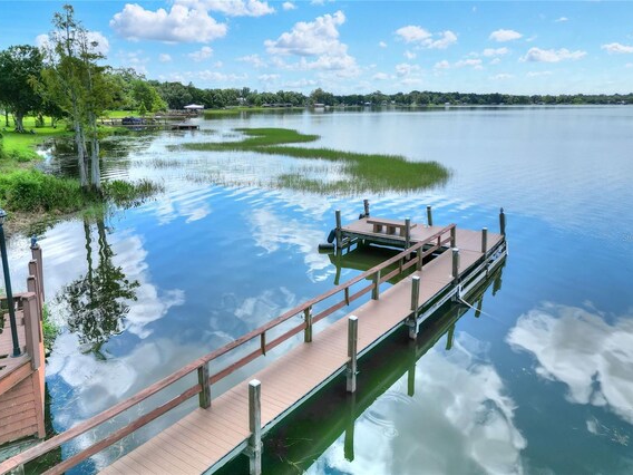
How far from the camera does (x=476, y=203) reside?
26956 mm

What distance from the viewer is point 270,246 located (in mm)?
19273

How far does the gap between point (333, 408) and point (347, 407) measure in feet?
0.94

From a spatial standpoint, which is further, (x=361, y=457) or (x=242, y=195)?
(x=242, y=195)

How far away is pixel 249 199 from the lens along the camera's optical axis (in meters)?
27.6

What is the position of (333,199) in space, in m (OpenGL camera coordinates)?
(1.01, 2.27, -27.83)

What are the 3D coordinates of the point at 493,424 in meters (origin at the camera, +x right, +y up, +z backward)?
(3.46, -3.65, -9.34)

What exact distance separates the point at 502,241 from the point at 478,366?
841cm

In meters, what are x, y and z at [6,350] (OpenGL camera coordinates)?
(-5.48, -2.00, -8.22)

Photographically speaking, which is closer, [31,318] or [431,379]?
[31,318]

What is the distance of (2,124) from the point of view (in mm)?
68240

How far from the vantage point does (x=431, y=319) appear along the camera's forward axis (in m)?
14.0

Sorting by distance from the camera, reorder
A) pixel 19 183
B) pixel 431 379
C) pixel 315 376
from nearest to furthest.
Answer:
pixel 315 376, pixel 431 379, pixel 19 183

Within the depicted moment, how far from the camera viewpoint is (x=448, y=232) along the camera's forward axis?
19.0m

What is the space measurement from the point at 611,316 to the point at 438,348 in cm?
546

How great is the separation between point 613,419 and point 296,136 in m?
53.8

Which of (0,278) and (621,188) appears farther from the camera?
(621,188)

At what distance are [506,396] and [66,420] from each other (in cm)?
894

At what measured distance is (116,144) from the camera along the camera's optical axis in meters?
56.9

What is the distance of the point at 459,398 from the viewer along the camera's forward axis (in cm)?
1016

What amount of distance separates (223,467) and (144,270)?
399 inches

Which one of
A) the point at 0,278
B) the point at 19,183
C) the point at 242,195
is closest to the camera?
the point at 0,278

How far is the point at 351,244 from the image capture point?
68.7ft
